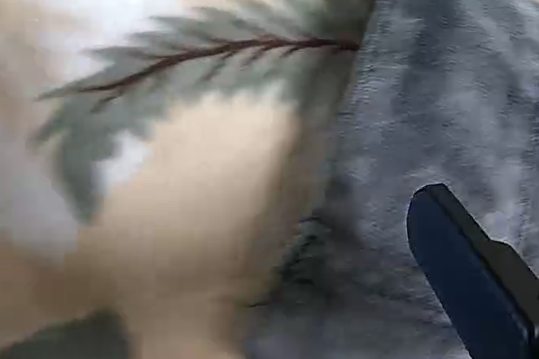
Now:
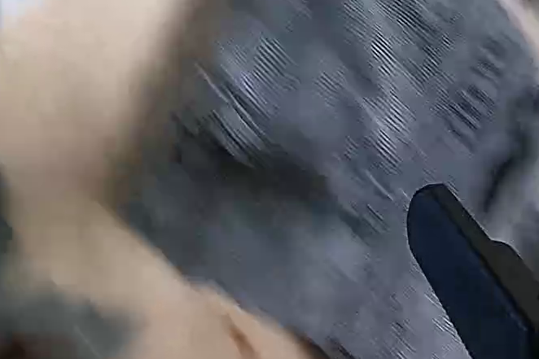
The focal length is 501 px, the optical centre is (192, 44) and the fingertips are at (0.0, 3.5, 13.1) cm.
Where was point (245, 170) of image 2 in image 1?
[351, 301]
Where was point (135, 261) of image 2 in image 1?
out of view
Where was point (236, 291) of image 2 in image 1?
out of view
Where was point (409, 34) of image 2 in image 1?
[515, 119]
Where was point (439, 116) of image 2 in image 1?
out of view
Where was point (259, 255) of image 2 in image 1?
out of view
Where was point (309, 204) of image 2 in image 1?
[417, 324]
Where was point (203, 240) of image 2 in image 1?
out of view
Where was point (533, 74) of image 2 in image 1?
out of view
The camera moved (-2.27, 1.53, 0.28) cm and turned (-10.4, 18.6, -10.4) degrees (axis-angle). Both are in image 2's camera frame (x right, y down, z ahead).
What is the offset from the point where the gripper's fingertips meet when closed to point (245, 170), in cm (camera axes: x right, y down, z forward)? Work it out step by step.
Match in image 1: (351, 301)
Lens distortion: too large to triangulate
Depth: about 13.0 cm
Right of the camera = (x - centre x) * depth / focal length = (245 - 192) * 13.0 / 501 = 1.4 cm
Down from the camera = (y - centre y) * depth / focal length = (170 - 44) * 13.0 / 501 = 3.3 cm
From the fingertips = (right, down, depth) - fingertips = (1.4, 3.3, 13.0) - (0.0, 3.5, 13.1) = (1.4, -0.2, -0.1) cm
Between the fingers? yes
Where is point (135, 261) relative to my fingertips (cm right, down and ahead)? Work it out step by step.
Match in image 1: out of view, so can't triangulate
Depth: about 12.9 cm
Right of the camera: about -1.6 cm
Down from the camera: about 6.0 cm
From the fingertips = (right, down, depth) - fingertips = (-1.6, 6.0, 12.9) - (0.0, 3.5, 13.1) = (-1.6, 2.5, -0.2) cm
Between the fingers? no
